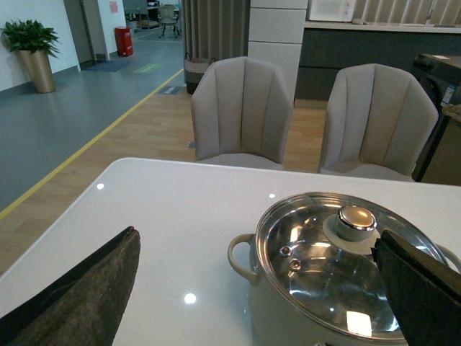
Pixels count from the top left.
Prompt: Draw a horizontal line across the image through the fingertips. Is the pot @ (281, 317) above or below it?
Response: below

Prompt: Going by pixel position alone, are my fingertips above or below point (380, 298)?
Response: above

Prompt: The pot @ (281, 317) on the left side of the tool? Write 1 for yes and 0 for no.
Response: 0

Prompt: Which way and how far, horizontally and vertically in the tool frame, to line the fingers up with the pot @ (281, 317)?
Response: 5.0 cm right, 23.3 cm down

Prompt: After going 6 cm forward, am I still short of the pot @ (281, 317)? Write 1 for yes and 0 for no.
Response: 1

